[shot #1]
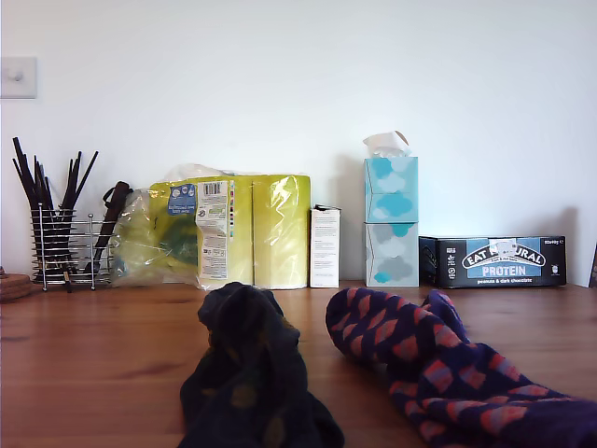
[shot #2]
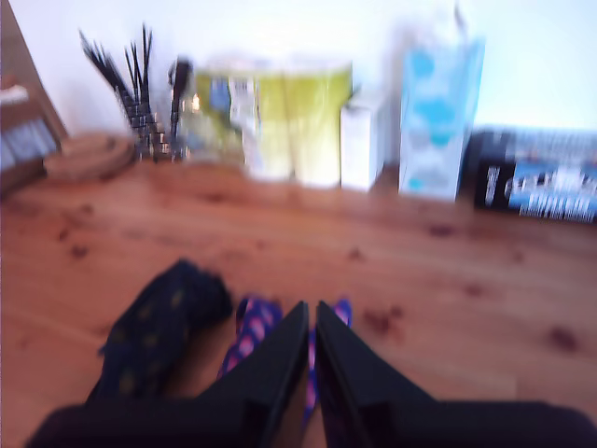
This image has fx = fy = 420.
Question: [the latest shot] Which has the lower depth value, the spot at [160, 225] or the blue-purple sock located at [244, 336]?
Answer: The blue-purple sock located at [244, 336]

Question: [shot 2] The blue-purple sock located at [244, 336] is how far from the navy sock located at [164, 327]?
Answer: Roughly 10.8 cm

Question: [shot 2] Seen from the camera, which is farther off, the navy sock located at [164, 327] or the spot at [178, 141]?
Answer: The spot at [178, 141]

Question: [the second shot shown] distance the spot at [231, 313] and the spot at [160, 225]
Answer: Roughly 27.6 cm

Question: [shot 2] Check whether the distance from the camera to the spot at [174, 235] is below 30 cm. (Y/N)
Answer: N

